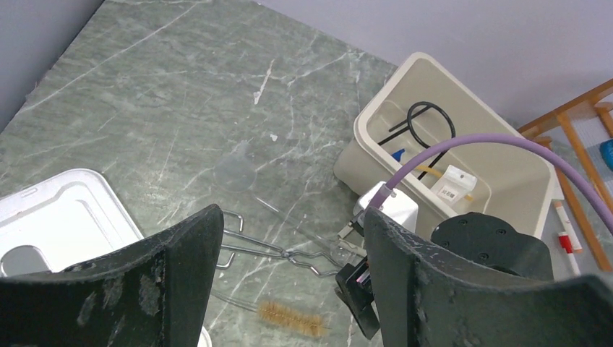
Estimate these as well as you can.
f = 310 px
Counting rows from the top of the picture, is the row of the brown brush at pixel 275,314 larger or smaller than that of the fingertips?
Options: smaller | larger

larger

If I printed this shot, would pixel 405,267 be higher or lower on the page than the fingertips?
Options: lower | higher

lower

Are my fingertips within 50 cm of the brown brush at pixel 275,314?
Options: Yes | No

Yes

